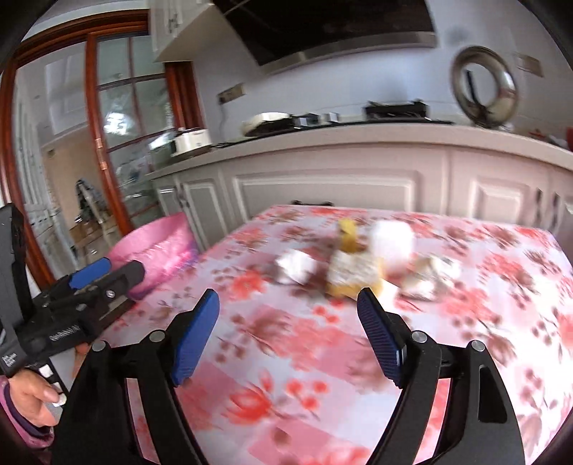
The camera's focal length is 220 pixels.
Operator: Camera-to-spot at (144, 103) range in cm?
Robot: 116.0 centimetres
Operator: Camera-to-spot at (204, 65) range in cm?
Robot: 120.9 centimetres
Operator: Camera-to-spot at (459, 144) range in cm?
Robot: 31.5 centimetres
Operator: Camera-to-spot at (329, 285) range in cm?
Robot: 24.9 centimetres
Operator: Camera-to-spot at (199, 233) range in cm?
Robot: 113.3 centimetres
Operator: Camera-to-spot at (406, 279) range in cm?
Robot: 24.4 centimetres
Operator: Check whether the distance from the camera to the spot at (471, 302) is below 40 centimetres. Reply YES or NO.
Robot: YES
